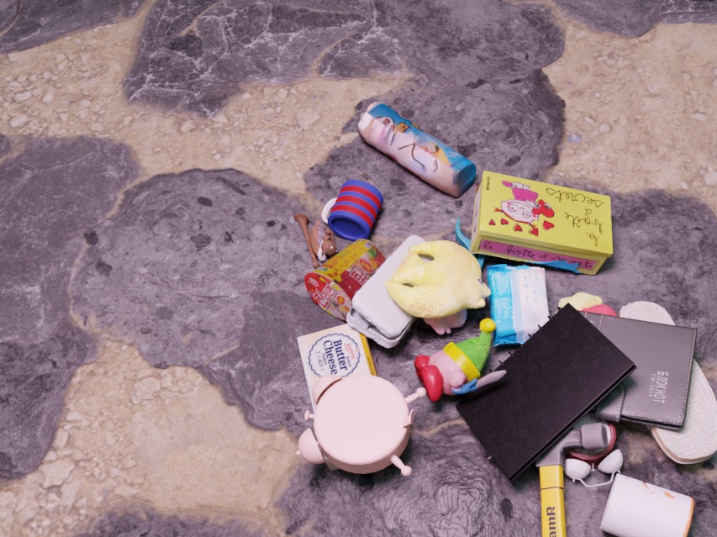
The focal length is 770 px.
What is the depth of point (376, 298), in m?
1.192
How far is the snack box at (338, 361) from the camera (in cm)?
115.8
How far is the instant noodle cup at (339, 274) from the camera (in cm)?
124.4
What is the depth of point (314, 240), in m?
1.292
